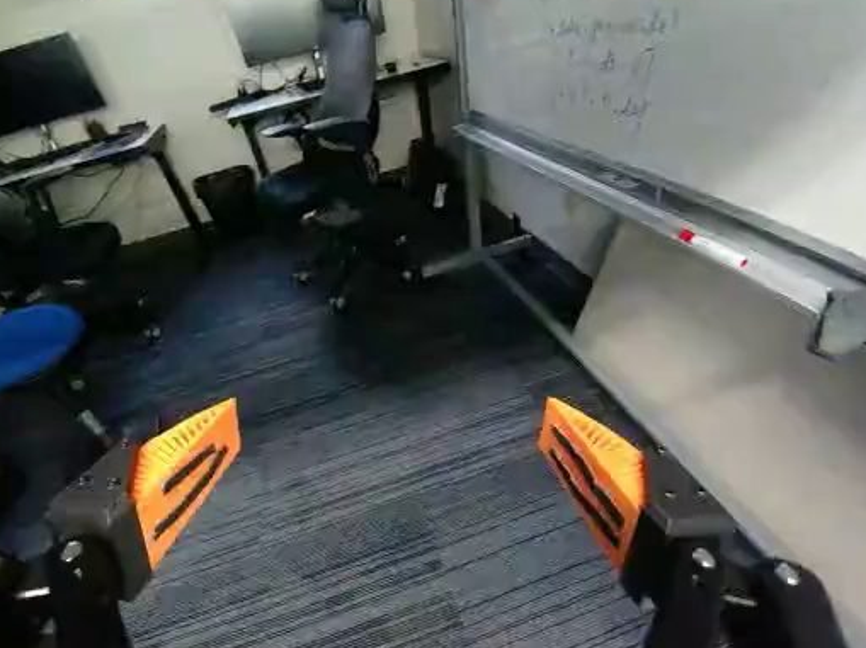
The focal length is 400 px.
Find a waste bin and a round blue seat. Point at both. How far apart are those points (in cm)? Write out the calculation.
Waste bin: pixel (227, 191), depth ≈ 257.9 cm
Round blue seat: pixel (31, 339), depth ≈ 109.3 cm
Gap across the image ≈ 87.1 cm
Depth gap = 257.9 − 109.3 = 148.6 cm
Straight-line distance = √(gap across the image² + depth gap²) = √(87.1² + 148.6²) = 172.2 cm
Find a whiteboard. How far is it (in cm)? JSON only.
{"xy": [712, 41], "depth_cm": 59.9}
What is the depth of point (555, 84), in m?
0.976
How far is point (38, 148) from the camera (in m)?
2.381
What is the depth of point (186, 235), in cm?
291.4
